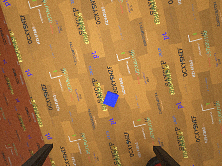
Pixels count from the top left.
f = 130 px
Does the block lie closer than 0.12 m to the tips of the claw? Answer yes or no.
No.
